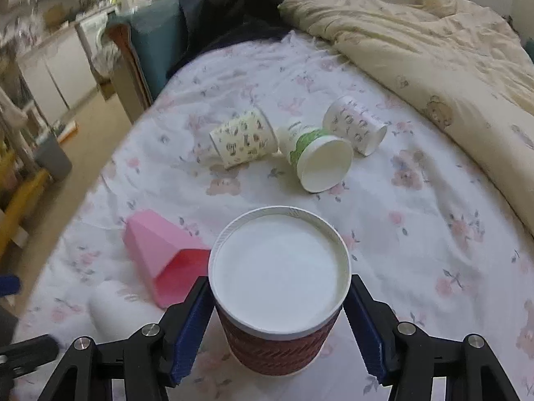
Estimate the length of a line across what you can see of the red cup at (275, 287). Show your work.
Physical size ≈ 5.6 cm
Opposite edges: (210, 255), (336, 318)
Apparent size = sqrt((336 - 210)^2 + (318 - 255)^2) = 141 px
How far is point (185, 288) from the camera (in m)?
0.216
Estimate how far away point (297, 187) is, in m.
0.306
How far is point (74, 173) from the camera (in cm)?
115.2
